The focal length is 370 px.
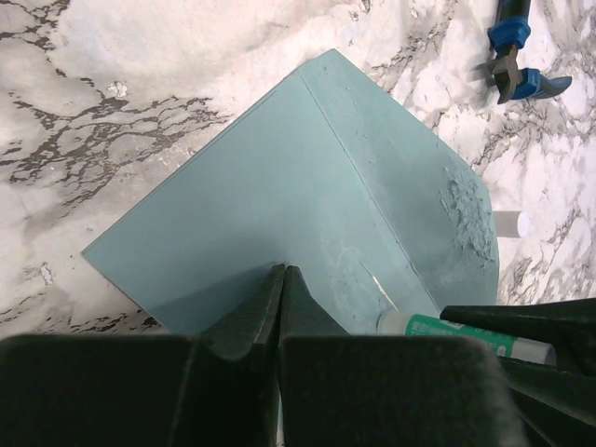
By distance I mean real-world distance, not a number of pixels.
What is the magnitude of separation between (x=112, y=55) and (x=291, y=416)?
0.12 metres

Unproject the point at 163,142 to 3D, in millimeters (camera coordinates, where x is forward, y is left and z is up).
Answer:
(123, 47, 29)

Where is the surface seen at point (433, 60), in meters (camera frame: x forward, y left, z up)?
(0.219, -0.080, 0.101)

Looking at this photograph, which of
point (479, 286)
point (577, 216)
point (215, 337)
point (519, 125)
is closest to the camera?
point (215, 337)

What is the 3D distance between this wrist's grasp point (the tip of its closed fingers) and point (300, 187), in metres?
0.04

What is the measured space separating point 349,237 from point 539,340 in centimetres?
9.0

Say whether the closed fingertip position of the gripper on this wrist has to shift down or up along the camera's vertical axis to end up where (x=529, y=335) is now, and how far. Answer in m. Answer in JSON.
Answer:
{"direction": "down", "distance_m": 0.026}

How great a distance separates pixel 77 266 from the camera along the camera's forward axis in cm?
10.9

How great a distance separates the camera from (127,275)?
0.12 metres

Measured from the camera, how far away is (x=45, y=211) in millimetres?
104

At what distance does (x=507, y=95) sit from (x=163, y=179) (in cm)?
23.4

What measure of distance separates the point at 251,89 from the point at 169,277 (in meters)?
0.08

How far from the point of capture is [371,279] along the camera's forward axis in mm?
187

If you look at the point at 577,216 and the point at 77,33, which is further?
the point at 577,216

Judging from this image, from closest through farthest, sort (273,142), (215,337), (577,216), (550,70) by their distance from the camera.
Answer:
(215,337) < (273,142) < (550,70) < (577,216)

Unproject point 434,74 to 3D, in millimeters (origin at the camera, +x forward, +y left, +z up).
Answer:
(221, -81, 94)

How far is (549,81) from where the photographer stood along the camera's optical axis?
0.29 metres

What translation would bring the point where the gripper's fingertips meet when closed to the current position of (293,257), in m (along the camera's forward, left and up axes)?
(0.008, -0.004, 0.006)

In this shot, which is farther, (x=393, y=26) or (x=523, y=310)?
(x=393, y=26)

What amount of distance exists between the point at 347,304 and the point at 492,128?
0.615ft

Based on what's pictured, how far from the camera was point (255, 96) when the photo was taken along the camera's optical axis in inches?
5.71

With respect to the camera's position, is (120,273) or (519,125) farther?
(519,125)

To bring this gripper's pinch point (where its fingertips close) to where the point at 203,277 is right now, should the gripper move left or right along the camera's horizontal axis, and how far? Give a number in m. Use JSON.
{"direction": "left", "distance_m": 0.029}

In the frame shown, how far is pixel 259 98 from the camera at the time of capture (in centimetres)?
14.6

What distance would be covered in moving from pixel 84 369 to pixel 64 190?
9.4 cm

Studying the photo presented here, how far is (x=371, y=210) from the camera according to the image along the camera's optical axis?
185 mm

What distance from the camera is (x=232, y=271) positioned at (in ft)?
0.46
